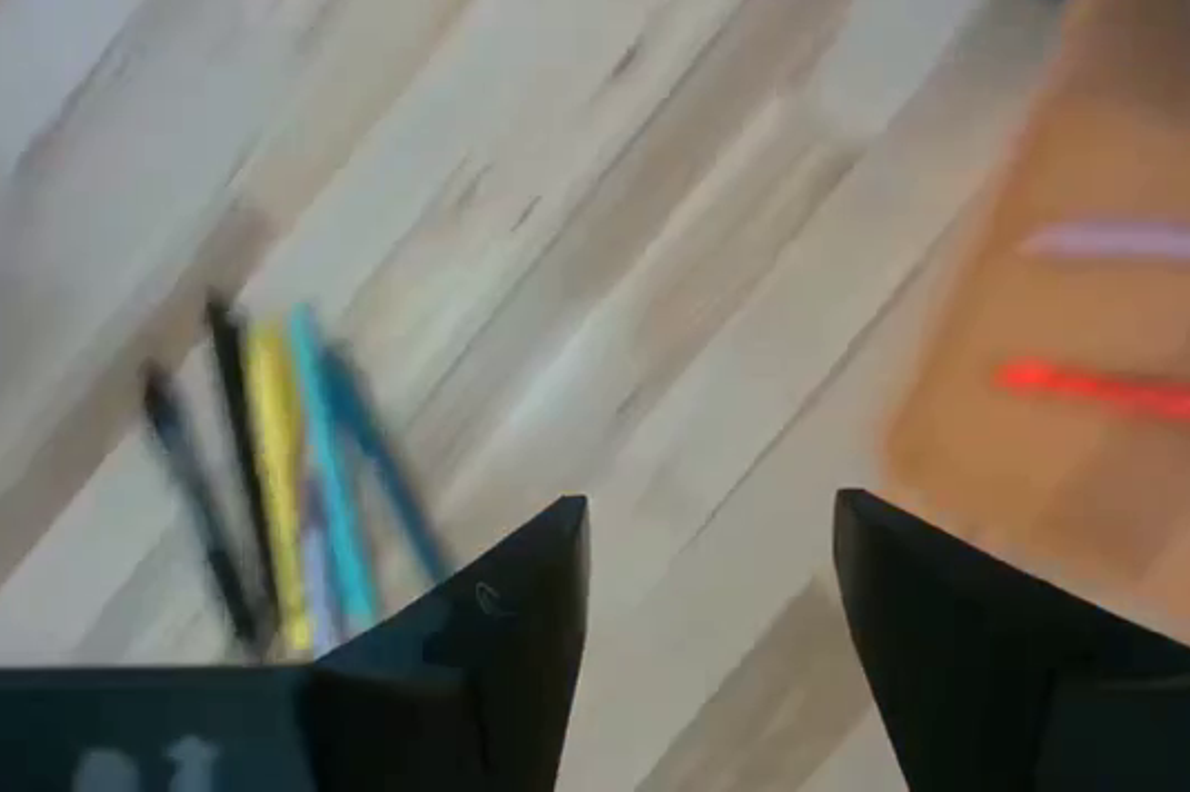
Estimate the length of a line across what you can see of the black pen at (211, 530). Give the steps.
Real size ≈ 13.6 cm
Endpoints: (147, 369), (261, 654)
Size in pixels = √((261 − 147)² + (654 − 369)²) = 307 px
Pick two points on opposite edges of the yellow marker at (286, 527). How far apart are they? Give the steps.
Real size ≈ 14.0 cm
Endpoints: (265, 323), (299, 651)
Size in pixels = √((299 − 265)² + (651 − 323)²) = 330 px
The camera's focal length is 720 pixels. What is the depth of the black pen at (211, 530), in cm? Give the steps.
Distance from the camera = focal length × real size / size in pixels = 720 × 13.6 / 307 = 31.9 cm
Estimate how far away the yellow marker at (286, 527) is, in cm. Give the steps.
Distance from the camera = focal length × real size / size in pixels = 720 × 14.0 / 330 = 30.5 cm
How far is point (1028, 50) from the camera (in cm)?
28.2
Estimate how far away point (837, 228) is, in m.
0.286
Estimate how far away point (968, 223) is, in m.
0.279
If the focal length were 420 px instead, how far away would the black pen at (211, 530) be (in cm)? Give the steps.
Distance from the camera = focal length × real size / size in pixels = 420 × 13.6 / 307 = 18.6 cm
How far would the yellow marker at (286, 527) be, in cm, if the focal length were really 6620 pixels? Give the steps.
Distance from the camera = focal length × real size / size in pixels = 6620 × 14.0 / 330 = 280.8 cm
